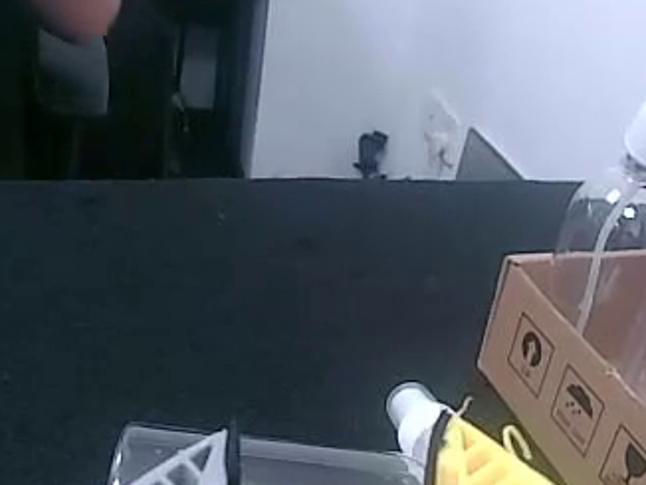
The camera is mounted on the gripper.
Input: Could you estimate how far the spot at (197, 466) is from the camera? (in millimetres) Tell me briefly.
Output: The distance from the camera to the spot at (197, 466) is 115 mm.
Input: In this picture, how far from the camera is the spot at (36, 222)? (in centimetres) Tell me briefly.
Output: In this image, the depth of the spot at (36, 222) is roughly 41.1 cm.
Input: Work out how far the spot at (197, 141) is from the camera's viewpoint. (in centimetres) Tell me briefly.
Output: The camera is separated from the spot at (197, 141) by 186.2 cm.
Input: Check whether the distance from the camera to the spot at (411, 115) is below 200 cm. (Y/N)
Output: Y
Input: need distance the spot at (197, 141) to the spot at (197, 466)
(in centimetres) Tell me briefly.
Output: The spot at (197, 141) and the spot at (197, 466) are 177.9 cm apart.
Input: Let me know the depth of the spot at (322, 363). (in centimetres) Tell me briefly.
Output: The spot at (322, 363) lies at roughly 34.9 cm from the camera.
